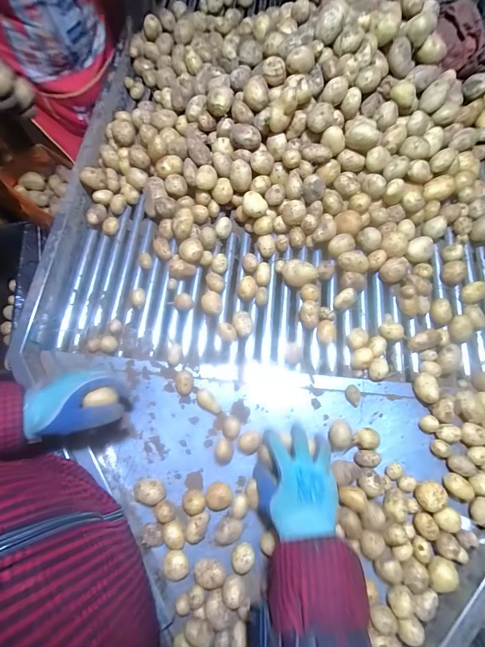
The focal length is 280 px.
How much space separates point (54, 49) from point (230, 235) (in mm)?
746

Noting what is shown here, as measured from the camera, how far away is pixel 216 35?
755mm

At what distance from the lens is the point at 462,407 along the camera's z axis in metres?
0.46

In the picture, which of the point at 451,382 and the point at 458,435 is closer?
the point at 458,435

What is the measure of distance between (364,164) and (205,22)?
0.61 metres

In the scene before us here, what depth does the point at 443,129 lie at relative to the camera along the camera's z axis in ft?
1.88

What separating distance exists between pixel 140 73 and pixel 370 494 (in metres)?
1.10

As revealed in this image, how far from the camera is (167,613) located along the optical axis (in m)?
0.39

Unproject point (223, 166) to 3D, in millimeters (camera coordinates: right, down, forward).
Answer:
(-38, -321, 575)

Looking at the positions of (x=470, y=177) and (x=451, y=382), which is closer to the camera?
(x=451, y=382)

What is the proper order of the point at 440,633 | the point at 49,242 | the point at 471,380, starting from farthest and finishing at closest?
the point at 49,242 > the point at 471,380 > the point at 440,633

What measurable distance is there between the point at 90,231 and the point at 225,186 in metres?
0.32

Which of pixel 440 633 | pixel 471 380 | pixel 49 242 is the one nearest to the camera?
pixel 440 633

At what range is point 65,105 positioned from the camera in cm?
87.2

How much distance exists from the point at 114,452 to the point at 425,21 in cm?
95.1

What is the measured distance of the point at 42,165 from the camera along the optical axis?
0.97m

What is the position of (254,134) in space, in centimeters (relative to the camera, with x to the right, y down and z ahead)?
(2.4, -36.9, 54.7)

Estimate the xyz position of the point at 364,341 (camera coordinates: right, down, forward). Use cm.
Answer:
(21.7, 3.2, 49.9)

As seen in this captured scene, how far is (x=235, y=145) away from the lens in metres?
0.58

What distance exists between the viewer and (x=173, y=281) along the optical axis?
57.0 cm

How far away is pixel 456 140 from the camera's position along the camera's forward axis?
581 millimetres

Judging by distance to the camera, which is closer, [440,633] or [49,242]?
[440,633]

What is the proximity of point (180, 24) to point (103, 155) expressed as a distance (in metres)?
0.45
